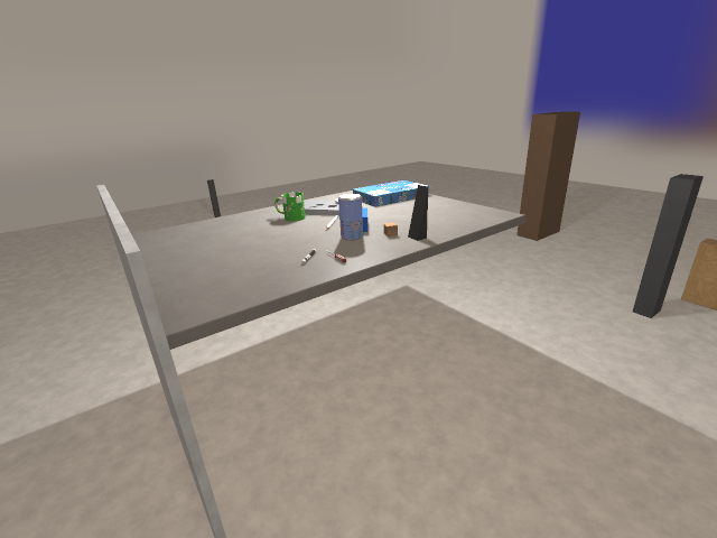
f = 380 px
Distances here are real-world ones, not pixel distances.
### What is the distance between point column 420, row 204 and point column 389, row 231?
4.7 inches

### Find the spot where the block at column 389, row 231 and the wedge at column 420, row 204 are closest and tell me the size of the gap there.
1.3 inches

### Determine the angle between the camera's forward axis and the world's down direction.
66 deg

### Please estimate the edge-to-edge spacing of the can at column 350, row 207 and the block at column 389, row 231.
2.5 inches

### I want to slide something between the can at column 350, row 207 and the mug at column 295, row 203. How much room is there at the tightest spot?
9.2 inches

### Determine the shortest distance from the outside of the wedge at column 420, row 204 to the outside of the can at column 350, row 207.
5.1 inches

